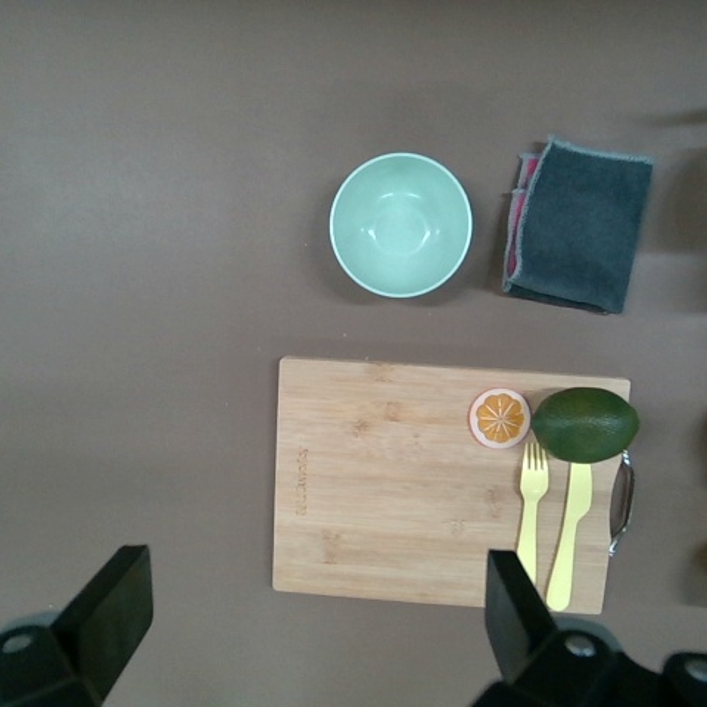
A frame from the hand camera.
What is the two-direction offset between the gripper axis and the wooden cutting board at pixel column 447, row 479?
You'd move 3.8 in to the right and 4.0 in down.
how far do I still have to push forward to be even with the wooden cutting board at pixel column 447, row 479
14.6 in more.
